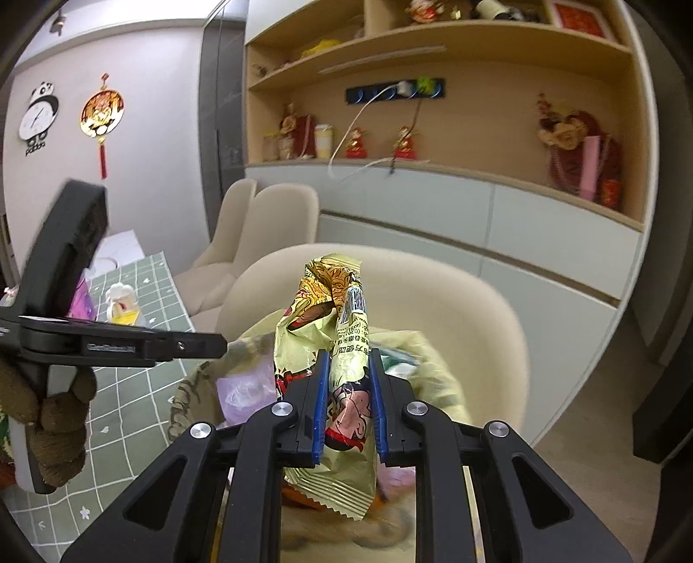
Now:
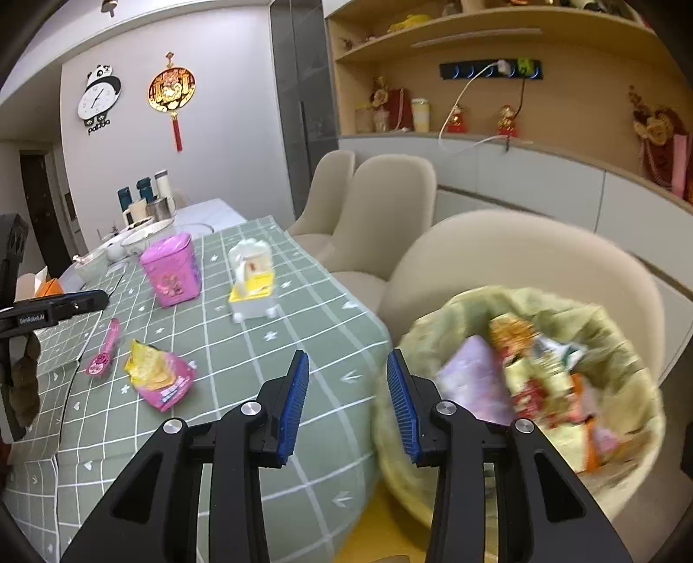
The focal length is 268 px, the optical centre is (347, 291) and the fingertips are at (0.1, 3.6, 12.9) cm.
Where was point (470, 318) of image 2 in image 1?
[261, 349]
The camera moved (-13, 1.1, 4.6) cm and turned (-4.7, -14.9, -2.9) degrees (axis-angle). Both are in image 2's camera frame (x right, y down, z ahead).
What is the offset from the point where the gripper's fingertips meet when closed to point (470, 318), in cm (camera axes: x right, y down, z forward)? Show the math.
Match in image 1: (261, 349)
Lens distortion: too large to triangulate
Estimated depth ~ 22.6 cm
Right of the camera ~ 11.3 cm
Down from the camera ~ 2.4 cm
Offset = (right, down, depth) - fingertips = (11.3, 2.4, 22.6) - (0.1, 3.6, 12.9) = (11.2, -1.2, 9.7) cm
Is that point where the fingertips would close? no
